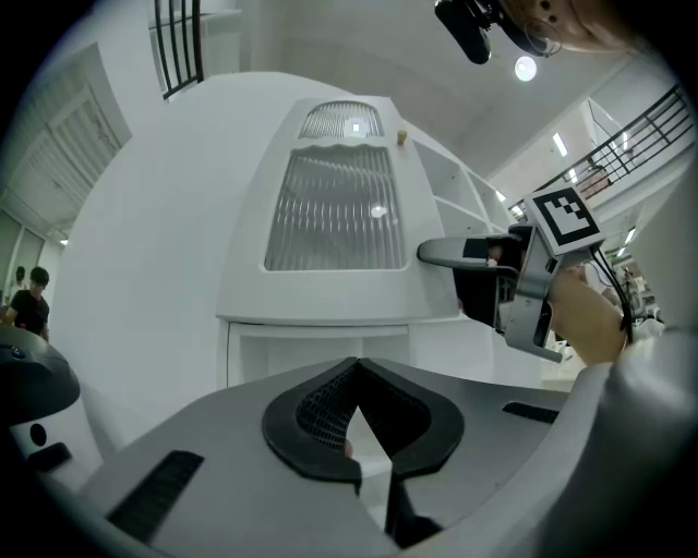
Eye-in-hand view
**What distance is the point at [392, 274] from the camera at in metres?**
0.192

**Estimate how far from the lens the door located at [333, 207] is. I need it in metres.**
0.216

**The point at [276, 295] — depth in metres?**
0.180

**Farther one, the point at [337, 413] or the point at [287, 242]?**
point at [287, 242]

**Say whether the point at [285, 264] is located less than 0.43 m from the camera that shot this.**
Yes

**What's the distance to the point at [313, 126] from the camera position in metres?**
0.268

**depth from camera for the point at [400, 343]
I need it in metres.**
0.270

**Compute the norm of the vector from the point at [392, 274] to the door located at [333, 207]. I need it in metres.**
0.120

